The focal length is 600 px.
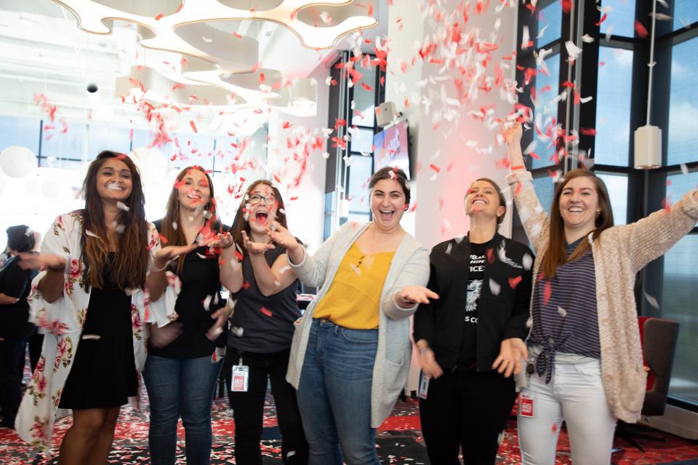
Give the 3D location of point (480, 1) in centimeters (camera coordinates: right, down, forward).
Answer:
(134, -236, 609)

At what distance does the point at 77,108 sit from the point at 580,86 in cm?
1412

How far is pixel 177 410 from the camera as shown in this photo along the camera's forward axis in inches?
105

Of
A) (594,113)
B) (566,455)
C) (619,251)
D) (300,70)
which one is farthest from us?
(300,70)

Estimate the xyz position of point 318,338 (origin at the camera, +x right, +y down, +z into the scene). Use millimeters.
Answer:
(-126, 432, 2447)

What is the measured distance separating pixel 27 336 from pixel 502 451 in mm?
3756

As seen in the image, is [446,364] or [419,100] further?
[419,100]

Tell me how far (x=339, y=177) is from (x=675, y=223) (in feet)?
31.7

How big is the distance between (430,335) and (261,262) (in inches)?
31.1

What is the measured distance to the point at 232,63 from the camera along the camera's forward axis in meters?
6.81

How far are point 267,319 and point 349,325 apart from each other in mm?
473

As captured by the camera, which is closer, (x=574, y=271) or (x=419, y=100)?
(x=574, y=271)

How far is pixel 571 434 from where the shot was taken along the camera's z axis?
229 cm

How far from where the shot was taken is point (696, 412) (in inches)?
200

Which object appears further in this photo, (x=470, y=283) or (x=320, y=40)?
(x=320, y=40)

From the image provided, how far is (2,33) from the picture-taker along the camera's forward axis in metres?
12.0

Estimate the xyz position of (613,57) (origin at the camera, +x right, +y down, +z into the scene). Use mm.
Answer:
(2606, -1728, 5895)

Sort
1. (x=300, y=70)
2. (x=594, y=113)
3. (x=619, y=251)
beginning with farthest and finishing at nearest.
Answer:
(x=300, y=70), (x=594, y=113), (x=619, y=251)

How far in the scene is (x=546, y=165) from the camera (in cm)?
596

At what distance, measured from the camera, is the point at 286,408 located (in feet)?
8.60

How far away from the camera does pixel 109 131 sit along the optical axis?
17906 millimetres

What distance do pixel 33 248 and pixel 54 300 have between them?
2884 millimetres

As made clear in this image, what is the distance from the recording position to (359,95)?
11.7 m
